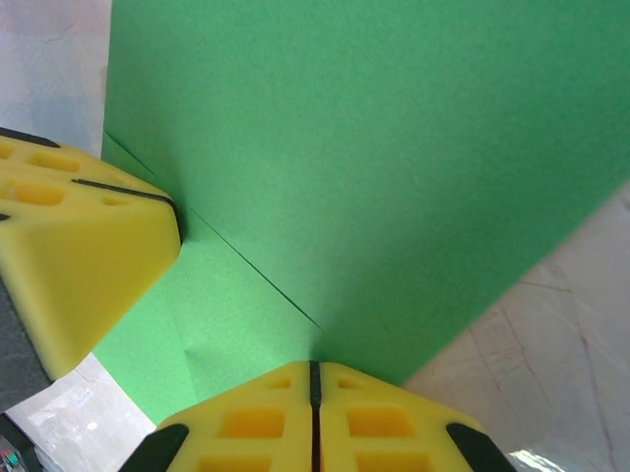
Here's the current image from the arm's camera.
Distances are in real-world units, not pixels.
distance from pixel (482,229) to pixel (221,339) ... 0.078 m
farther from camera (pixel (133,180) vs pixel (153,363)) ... Pixel (153,363)
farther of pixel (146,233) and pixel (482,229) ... Pixel (146,233)
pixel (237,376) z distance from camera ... 0.113 m
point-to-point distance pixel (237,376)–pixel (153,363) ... 0.045 m
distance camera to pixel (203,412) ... 0.068 m
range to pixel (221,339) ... 0.110 m
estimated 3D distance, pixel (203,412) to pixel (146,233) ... 0.041 m
